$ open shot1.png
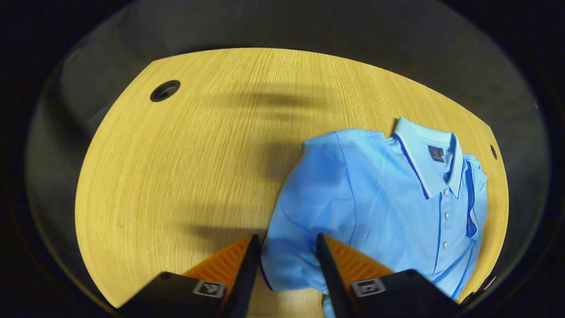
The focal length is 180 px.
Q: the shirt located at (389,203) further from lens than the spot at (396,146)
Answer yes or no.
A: no
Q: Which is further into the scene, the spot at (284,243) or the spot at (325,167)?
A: spot at (325,167)
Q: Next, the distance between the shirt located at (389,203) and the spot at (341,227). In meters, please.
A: 0.061
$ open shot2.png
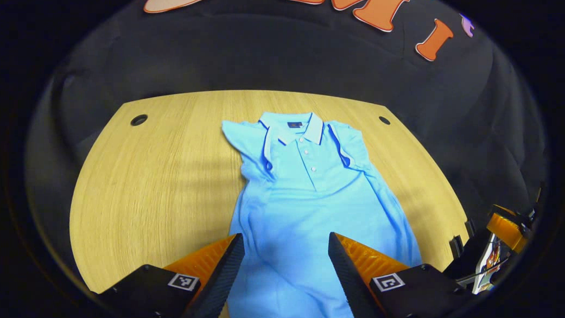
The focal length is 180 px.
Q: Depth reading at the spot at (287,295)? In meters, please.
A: 0.171
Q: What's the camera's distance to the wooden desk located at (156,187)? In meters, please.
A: 0.251
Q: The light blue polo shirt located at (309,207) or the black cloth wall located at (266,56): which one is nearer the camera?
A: light blue polo shirt
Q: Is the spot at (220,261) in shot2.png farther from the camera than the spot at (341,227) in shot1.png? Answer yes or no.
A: no
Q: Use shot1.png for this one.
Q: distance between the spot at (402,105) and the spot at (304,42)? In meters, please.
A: 0.207
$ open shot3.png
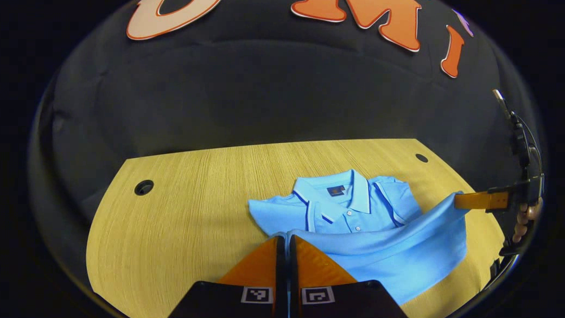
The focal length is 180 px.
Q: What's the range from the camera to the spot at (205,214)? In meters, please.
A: 0.274
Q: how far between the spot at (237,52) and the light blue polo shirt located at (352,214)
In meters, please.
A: 0.408
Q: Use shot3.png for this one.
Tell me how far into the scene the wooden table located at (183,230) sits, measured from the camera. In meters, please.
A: 0.240
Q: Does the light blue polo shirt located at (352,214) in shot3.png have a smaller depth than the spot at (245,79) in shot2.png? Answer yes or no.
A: yes
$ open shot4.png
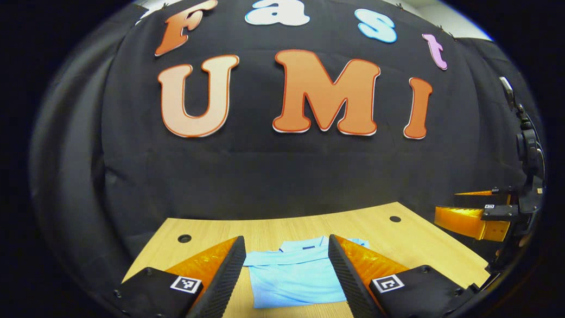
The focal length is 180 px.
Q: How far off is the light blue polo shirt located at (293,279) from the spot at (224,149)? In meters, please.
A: 0.475
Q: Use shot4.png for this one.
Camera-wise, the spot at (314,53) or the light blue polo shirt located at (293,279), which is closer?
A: light blue polo shirt located at (293,279)
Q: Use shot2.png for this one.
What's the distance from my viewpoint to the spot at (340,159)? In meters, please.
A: 0.380
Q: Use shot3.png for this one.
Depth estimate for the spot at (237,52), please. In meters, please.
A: 0.267
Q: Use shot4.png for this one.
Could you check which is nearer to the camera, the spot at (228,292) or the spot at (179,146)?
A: spot at (228,292)
